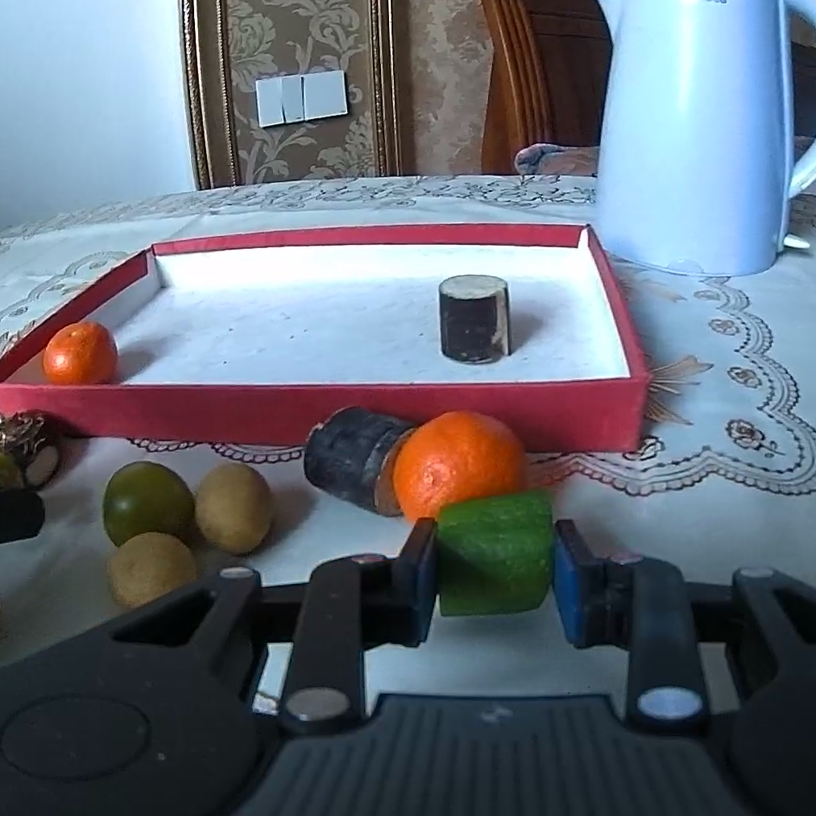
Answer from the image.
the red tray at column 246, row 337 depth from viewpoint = 331 millimetres
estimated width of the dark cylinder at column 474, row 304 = 33 millimetres
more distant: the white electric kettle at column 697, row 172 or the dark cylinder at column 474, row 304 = the white electric kettle
